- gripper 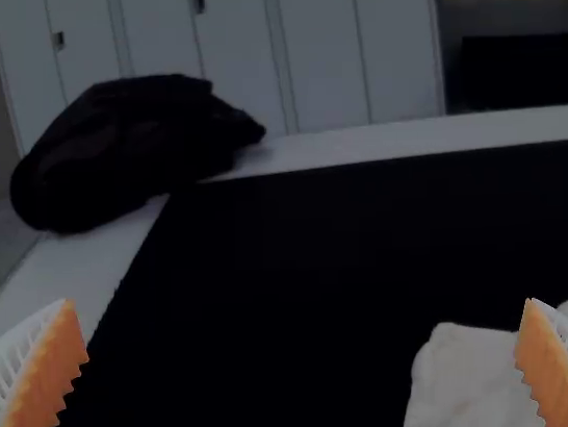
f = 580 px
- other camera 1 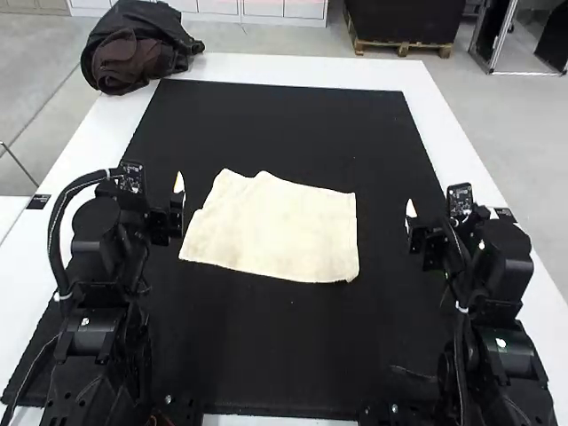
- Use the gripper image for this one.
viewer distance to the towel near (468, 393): 0.38 metres.
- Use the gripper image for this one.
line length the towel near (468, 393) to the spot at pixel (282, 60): 3.31 metres.
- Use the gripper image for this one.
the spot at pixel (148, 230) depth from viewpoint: 0.82 metres.
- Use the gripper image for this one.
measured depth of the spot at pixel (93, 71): 3.56 metres.
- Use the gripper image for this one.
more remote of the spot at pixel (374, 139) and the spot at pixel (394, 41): The spot at pixel (394, 41).
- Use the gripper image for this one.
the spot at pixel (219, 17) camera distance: 3.39 metres.
